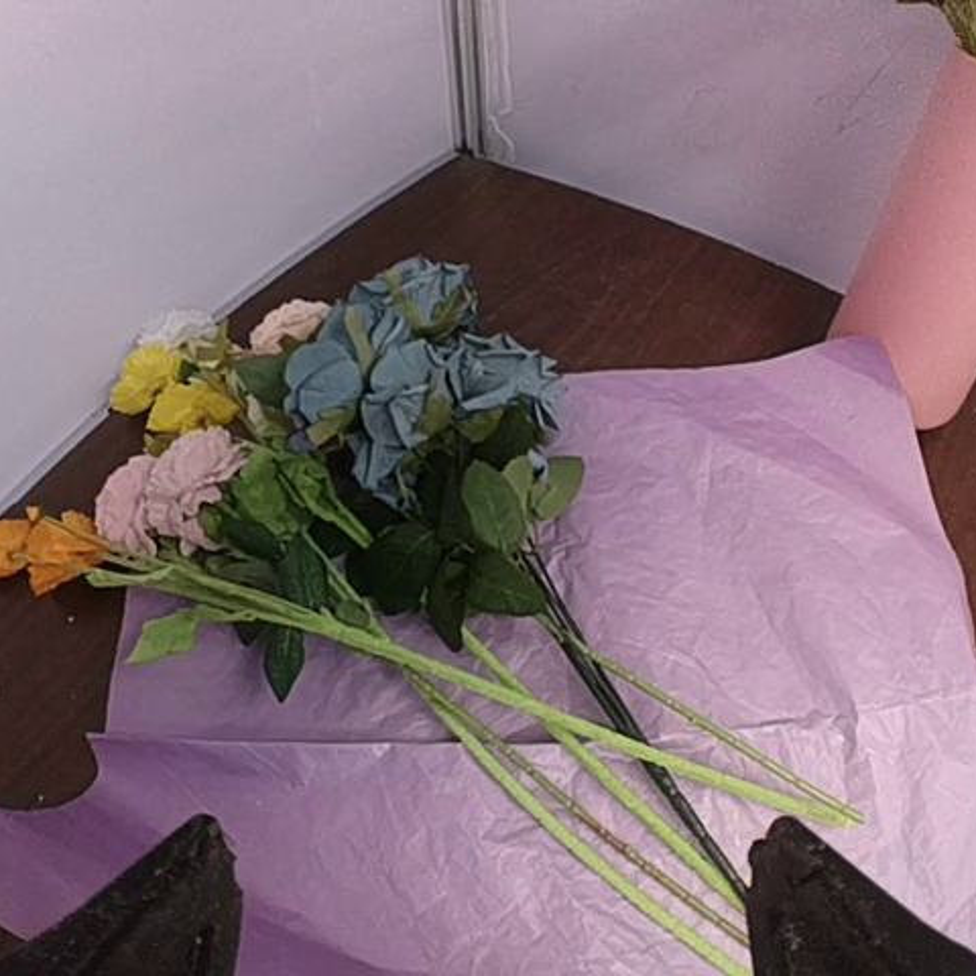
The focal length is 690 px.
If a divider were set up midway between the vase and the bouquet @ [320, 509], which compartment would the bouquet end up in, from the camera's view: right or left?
left

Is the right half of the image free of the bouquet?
yes

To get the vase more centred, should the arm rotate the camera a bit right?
yes

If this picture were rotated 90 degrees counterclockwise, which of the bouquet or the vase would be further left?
the vase

